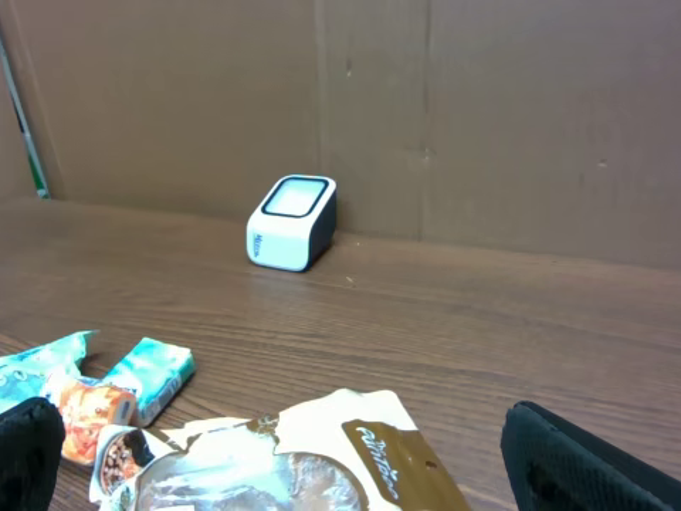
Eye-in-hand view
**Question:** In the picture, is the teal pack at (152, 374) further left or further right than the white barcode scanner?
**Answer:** left

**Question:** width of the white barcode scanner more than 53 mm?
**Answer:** Yes.

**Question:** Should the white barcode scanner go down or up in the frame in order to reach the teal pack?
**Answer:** down

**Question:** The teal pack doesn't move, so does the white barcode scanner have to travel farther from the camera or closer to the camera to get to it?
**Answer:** closer

